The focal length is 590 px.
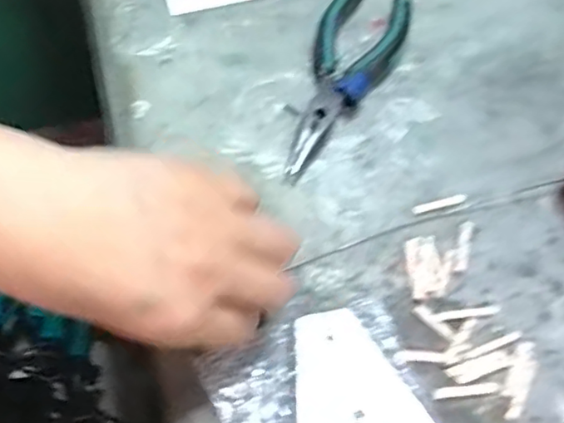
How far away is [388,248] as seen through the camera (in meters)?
0.327

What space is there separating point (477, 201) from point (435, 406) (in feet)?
0.394

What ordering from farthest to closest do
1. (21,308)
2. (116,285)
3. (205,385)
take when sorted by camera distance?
(21,308) → (205,385) → (116,285)

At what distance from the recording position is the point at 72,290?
210 millimetres

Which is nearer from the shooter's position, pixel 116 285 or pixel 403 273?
pixel 116 285

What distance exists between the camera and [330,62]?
365 millimetres

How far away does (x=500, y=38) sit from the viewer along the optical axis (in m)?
0.417

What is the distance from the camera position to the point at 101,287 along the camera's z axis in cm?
20.9

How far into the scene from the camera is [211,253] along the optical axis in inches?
8.62

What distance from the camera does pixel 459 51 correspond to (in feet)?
1.335

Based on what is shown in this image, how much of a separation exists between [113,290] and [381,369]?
0.439 feet

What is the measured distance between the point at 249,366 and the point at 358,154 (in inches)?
5.83

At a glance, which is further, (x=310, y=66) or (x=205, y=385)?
(x=310, y=66)

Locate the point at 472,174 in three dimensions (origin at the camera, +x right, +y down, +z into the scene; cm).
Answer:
(11.0, -2.2, 35.6)

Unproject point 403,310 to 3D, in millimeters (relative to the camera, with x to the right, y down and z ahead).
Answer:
(62, 51, 313)

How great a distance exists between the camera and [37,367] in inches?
34.77

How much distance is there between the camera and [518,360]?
11.99 inches

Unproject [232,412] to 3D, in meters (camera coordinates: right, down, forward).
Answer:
(-0.022, 0.089, 0.261)

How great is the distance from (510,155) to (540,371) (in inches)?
5.03

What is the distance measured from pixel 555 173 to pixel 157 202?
0.254 meters

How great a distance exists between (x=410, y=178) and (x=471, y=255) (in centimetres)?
5.5

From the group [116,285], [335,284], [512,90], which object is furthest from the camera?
[512,90]

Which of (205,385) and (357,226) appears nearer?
(205,385)
